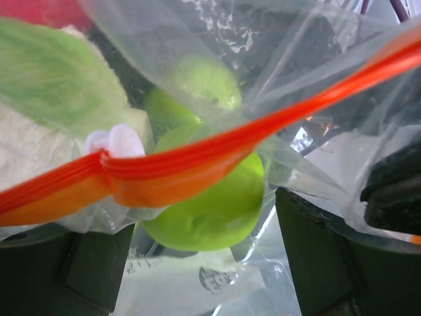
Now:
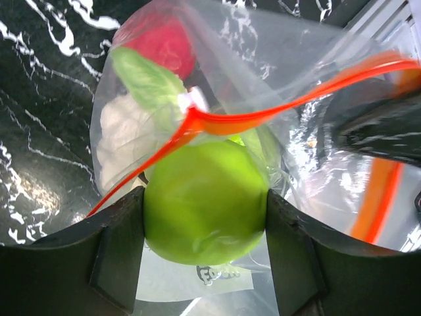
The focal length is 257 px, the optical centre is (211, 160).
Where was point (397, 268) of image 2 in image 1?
on the gripper
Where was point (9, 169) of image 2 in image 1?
out of view
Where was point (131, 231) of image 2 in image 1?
on the gripper
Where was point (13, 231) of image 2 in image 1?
out of view
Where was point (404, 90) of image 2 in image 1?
moved
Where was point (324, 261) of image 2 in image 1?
on the gripper
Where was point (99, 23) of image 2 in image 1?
out of view
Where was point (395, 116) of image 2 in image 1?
moved
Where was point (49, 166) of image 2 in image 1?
out of view
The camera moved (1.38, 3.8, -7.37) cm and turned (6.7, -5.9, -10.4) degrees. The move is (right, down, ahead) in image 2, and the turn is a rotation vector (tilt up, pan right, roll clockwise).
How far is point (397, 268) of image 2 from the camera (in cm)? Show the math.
In image 1: it moves with the camera, so can't triangulate
Depth by eye ≈ 4.5 cm
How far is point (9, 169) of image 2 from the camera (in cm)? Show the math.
In image 1: out of view, so can't triangulate
Depth by eye ≈ 25.7 cm
